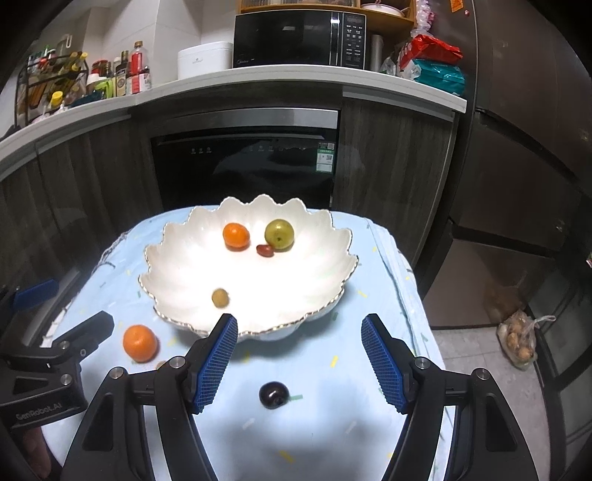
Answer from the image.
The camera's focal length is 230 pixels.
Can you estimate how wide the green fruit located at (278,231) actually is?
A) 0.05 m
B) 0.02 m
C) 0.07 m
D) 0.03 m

A

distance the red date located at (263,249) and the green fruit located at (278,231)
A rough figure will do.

0.04 m.

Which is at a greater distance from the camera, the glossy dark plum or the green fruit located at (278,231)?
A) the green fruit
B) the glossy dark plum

A

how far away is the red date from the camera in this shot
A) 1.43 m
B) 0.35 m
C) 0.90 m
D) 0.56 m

B

